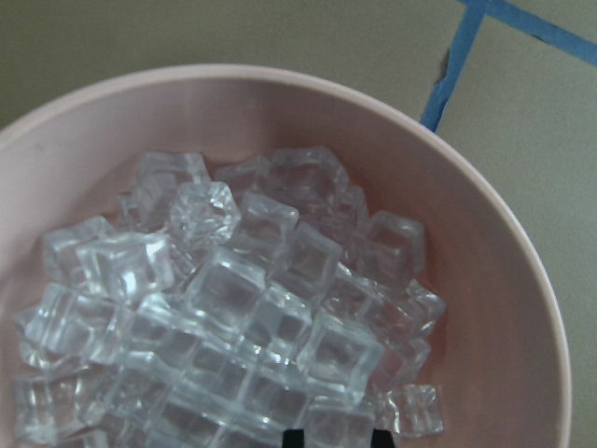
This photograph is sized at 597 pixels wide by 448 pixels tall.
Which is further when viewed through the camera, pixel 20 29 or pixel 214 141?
pixel 20 29

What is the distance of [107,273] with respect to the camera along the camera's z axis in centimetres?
15.3

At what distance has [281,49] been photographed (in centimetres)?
20.8

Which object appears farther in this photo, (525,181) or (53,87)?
(525,181)

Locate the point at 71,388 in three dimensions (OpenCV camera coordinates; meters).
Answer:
(-0.085, 0.062, 0.160)

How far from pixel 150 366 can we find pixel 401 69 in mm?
174

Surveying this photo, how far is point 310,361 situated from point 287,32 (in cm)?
15.1

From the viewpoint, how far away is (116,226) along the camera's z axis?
0.16 metres

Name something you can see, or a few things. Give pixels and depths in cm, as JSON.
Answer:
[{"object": "pink bowl", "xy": [521, 308], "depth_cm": 13.8}]

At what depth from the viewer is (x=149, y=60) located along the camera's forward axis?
0.20 metres

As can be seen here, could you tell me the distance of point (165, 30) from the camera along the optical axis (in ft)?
0.67

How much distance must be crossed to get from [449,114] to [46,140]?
0.18 meters

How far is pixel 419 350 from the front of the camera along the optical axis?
18.3 centimetres

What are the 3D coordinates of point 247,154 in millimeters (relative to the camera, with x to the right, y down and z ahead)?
(-20, -27, 168)

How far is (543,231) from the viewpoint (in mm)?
225

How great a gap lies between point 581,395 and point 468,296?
0.13 metres

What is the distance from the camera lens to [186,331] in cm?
15.3

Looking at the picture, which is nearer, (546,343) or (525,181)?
(546,343)
